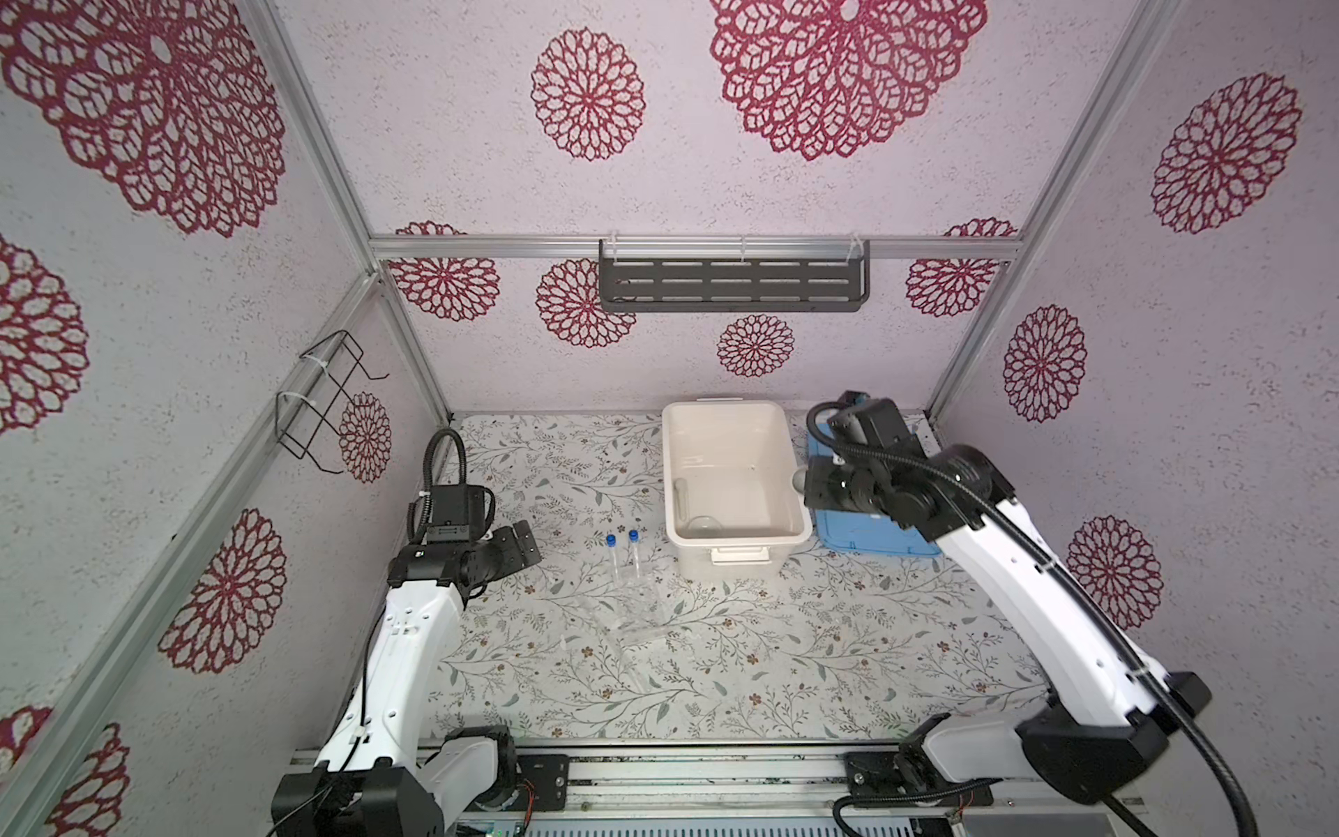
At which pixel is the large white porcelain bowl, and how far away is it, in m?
(704, 525), 1.021 m
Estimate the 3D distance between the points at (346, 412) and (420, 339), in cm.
26.4
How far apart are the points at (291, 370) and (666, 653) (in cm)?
73.5
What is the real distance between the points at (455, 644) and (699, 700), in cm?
42.7
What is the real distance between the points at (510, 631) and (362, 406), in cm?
49.8
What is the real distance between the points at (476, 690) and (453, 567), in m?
0.406
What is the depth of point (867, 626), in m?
0.910
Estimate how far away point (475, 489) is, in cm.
64.5
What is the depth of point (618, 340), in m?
1.136
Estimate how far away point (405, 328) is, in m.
1.069
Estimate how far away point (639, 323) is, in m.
1.102
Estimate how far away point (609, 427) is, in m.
1.218
